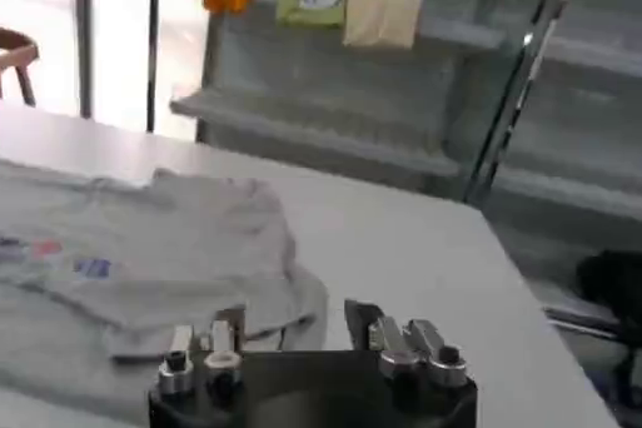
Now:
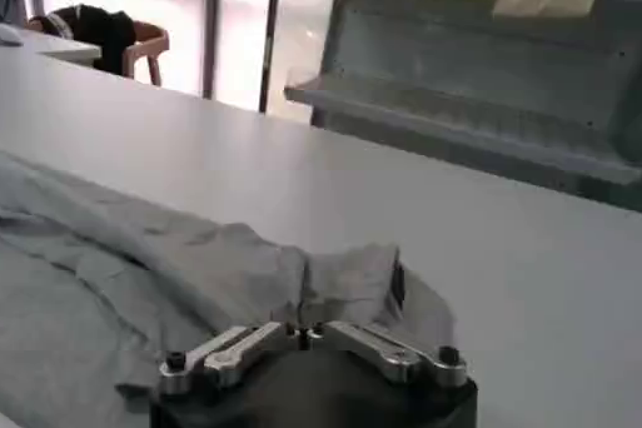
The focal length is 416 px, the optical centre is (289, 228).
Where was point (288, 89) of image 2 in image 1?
[173, 103]
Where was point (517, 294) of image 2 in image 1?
[358, 264]
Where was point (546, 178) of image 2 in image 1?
[398, 174]
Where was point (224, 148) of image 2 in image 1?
[128, 169]
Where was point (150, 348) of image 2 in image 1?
[109, 324]
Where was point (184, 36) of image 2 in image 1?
[54, 46]
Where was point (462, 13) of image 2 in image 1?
[321, 36]
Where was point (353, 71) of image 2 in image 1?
[232, 85]
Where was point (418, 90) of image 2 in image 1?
[291, 103]
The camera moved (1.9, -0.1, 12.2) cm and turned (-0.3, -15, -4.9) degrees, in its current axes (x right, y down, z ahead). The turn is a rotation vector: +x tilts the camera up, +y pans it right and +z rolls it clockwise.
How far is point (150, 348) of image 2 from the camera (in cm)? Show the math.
Same point in image 1: (109, 324)
Lens distortion: small
Without the rotation = (109, 324) rotated by (0.3, 15, 4.9) degrees = (221, 305)
Parallax in x = 221 − 150 = 71 px
Pixels from centre = 221 − 289 = -68 px
Depth = (focal length × move right − pixels from centre × move ahead) ÷ parallax = (416 × 1.9 − (-68) × 12.2) ÷ 71 = (790.4 − (-829.6)) ÷ 71 = 1620 ÷ 71 = 22.8 cm
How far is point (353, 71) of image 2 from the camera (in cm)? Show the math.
Same point in image 1: (232, 85)
Lens distortion: small
Without the rotation = (232, 85) rotated by (0.3, 15, 4.9) degrees = (354, 83)
Parallax in y = 83 − 71 = 12 px
Pixels from centre = 83 − 228 = -145 px
Depth = (focal length × move down − pixels from centre × move ahead) ÷ parallax = (416 × (-0.1) − (-145) × 12.2) ÷ 12 = (-41.6 − (-1769)) ÷ 12 = 1727.4 ÷ 12 = 144.0 cm
